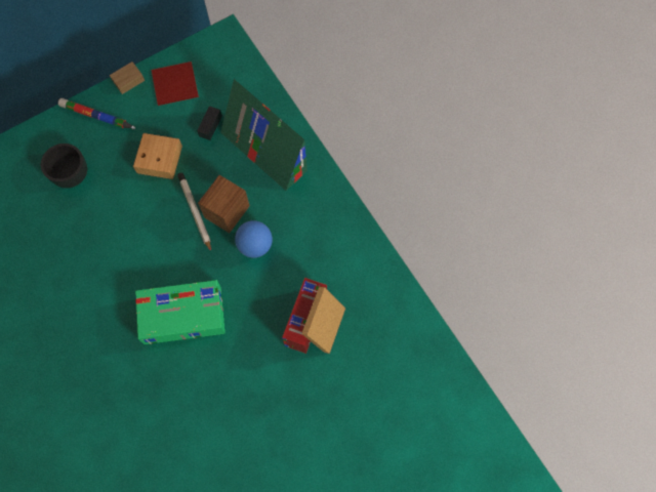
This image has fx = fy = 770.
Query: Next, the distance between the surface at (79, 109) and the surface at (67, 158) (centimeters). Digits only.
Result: 8.7
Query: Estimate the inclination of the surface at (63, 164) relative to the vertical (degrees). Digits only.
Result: 89
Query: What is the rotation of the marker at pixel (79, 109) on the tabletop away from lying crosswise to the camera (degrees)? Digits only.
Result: 21
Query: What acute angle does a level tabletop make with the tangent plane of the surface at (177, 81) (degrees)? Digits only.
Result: 0
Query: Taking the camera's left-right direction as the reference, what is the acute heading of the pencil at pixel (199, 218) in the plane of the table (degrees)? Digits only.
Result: 67
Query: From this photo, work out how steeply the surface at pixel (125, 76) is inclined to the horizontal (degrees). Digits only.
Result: 1
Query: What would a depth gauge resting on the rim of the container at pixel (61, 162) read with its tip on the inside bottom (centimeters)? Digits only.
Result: 3.0
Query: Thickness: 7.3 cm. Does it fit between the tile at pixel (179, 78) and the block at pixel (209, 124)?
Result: no
